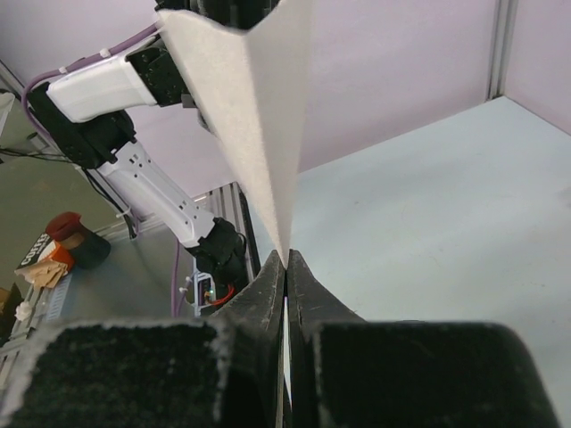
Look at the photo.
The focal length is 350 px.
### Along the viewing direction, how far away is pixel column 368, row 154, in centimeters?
about 87.5 cm

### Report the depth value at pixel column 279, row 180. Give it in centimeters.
about 11.3 cm

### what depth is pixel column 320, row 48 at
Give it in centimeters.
about 77.3 cm

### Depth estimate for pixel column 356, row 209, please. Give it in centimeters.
about 76.0 cm

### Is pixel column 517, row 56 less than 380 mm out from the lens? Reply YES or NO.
NO

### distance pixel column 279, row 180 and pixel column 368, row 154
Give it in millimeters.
about 801 mm

